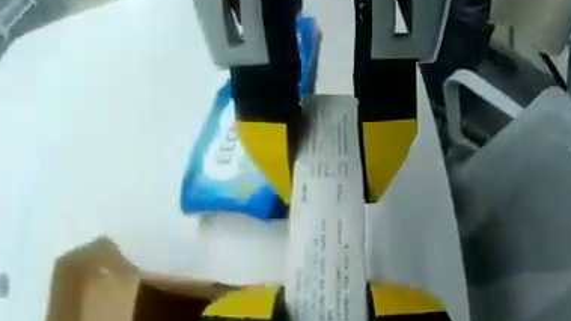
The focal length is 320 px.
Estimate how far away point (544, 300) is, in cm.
20.2
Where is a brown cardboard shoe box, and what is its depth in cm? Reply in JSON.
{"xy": [97, 296], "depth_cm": 23.2}
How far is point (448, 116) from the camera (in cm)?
76.9
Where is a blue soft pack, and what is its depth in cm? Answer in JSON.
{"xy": [220, 180], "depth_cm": 29.0}
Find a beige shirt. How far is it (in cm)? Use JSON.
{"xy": [532, 6], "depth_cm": 53.3}
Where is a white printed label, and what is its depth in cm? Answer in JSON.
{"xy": [324, 293], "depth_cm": 10.0}
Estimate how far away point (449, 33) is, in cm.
67.4
